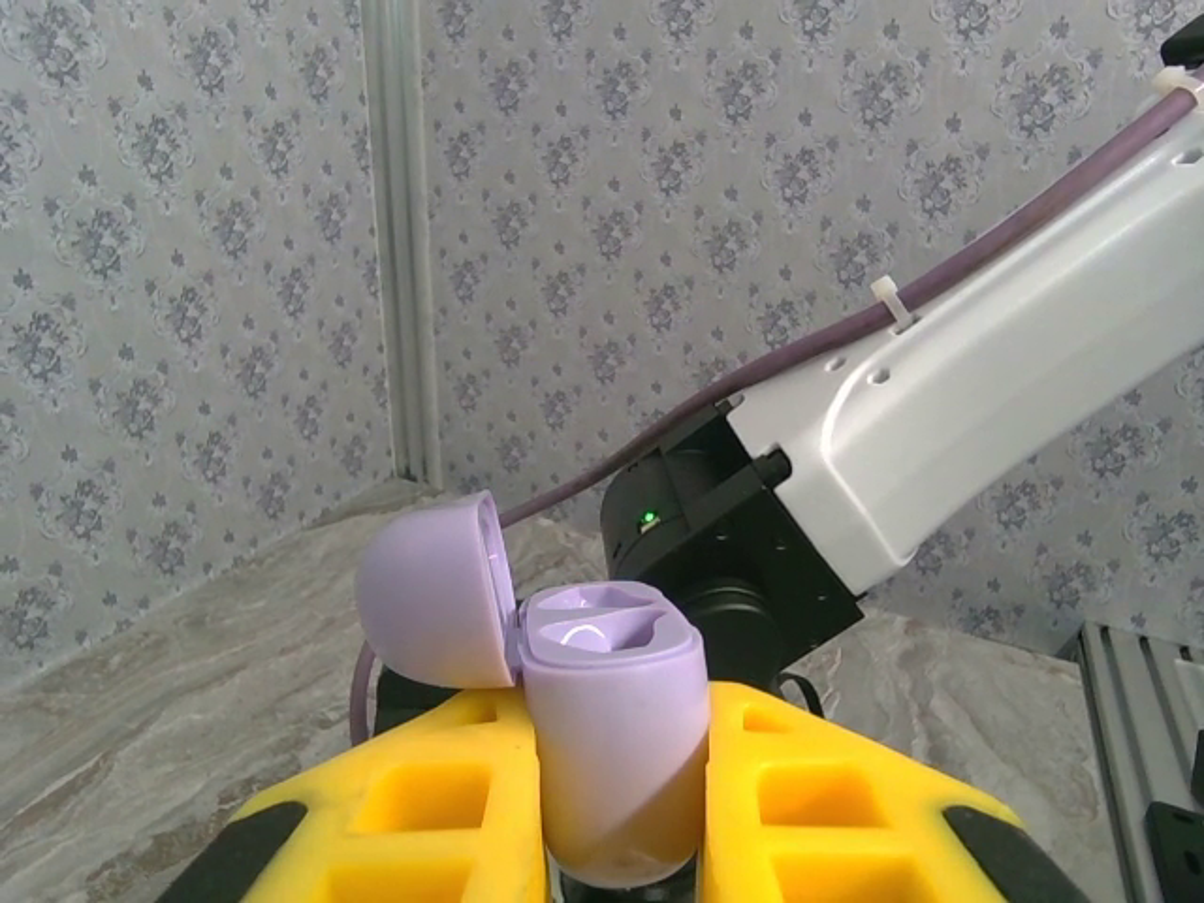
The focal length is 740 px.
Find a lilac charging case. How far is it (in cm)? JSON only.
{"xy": [608, 666], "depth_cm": 7.4}
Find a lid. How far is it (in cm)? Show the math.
Position in the image: (433, 582)
Edges: (420, 511), (451, 685)
Apparent size = sqrt((451 - 420)**2 + (685 - 511)**2) = 177 px
Real size ~ 1.9 cm
Depth = focal length * real size / apparent size = 740 * 1.9 / 177 = 7.9 cm
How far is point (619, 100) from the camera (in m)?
0.679
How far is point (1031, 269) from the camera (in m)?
0.198
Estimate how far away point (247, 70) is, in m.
0.623
